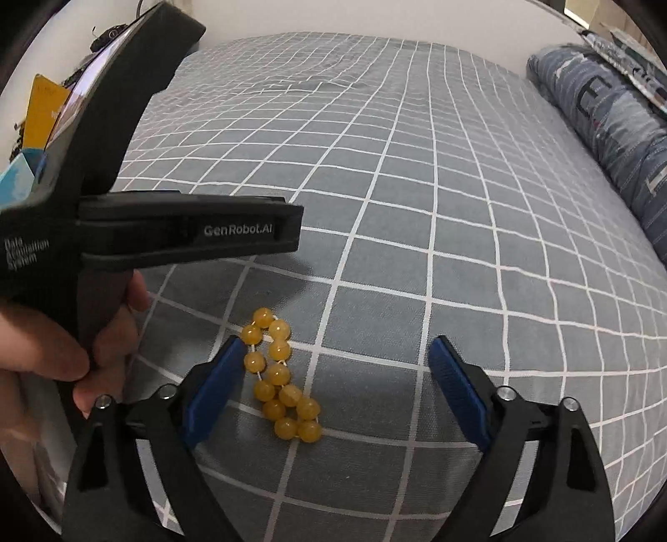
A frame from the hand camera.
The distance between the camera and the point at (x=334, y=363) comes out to 110 mm.
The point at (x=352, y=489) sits 78 mm from the camera.
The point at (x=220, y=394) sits 80 mm from the camera.
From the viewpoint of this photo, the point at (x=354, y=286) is 134 mm away.
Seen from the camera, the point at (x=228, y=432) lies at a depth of 89 mm.
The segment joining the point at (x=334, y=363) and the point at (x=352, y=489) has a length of 59 mm.
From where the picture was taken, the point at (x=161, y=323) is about 114 mm away.
